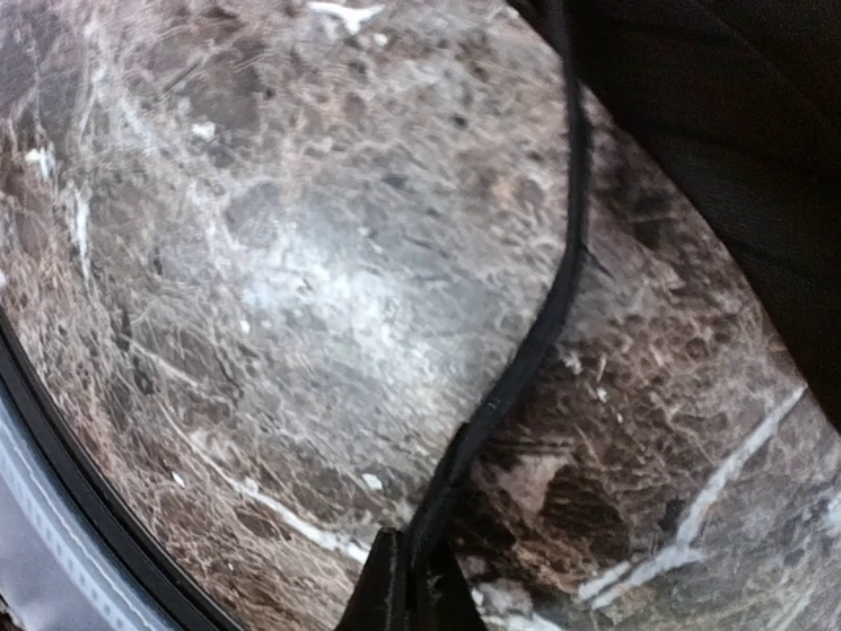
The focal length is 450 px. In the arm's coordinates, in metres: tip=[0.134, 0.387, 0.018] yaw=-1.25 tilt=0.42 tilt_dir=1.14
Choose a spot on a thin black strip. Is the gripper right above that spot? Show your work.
Thin black strip: at (193, 611)
Spot straight below the gripper: (409, 544)
Error right in the picture: about -0.097 m
Error up in the picture: about -0.075 m
Picture right, in the arm's axes = (cos(yaw), sin(yaw)) = (cos(-1.25), sin(-1.25)) = (0.315, -0.949)
Picture up, in the arm's axes = (-sin(yaw), cos(yaw)) = (0.949, 0.315)
Move = error right * picture right + error up * picture up = -0.097 * (0.315, -0.949) + (-0.075) * (0.949, 0.315) = (-0.102, 0.068) m
Target = tip + move = (0.134, 0.387) + (-0.102, 0.068) = (0.032, 0.455) m
Distance to move = sqrt((-0.102)^2 + 0.068^2) = 0.123 m
Lined up (within 0.02 m)? 0.123 >= 0.02, so no
